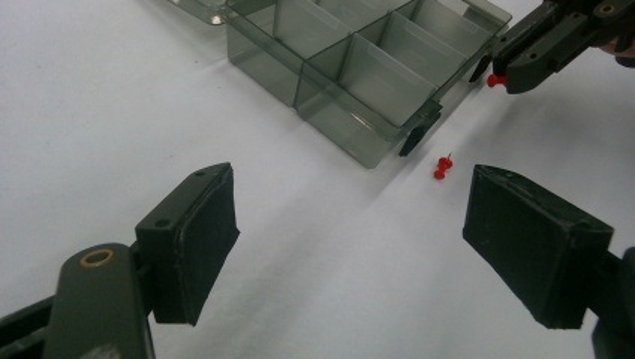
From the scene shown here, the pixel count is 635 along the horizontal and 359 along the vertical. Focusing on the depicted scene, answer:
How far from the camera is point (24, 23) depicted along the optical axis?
0.668ft

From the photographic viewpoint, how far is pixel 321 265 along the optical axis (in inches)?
6.35

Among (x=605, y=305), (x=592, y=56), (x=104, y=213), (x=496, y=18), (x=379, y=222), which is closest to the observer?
(x=605, y=305)

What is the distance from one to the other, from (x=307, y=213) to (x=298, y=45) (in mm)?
131

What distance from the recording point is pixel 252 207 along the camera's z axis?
0.170 meters

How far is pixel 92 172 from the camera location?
0.162 m

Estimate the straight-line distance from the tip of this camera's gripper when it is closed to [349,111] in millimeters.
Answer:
72

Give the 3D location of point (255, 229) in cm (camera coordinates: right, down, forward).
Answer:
(-3.1, 2.5, 16.4)

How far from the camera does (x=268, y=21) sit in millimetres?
234

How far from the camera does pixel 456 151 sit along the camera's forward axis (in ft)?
0.739

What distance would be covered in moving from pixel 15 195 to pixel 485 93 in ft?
1.034

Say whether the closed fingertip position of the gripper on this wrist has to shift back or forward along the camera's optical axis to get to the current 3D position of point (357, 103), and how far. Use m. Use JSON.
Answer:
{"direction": "forward", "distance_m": 0.058}

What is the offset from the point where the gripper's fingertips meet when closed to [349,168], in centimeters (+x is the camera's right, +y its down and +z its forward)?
(1.0, -0.9, 8.6)

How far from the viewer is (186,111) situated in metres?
0.194

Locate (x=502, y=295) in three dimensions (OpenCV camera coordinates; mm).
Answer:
(100, 62, 174)

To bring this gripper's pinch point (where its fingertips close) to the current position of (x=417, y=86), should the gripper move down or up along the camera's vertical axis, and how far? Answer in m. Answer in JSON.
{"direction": "up", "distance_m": 0.058}

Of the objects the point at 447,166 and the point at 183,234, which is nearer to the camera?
the point at 183,234

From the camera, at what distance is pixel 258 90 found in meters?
0.215

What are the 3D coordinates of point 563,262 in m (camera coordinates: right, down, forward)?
(0.050, 0.017, 0.065)

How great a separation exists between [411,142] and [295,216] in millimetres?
83

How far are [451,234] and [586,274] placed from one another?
126 mm

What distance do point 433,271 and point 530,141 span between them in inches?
5.98

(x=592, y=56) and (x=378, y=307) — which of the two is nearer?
(x=378, y=307)

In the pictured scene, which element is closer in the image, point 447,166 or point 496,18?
point 447,166

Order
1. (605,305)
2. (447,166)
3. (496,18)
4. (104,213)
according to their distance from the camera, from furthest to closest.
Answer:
(496,18) > (447,166) > (104,213) > (605,305)

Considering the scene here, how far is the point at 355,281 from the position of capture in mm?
161

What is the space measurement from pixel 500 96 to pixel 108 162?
0.289 m
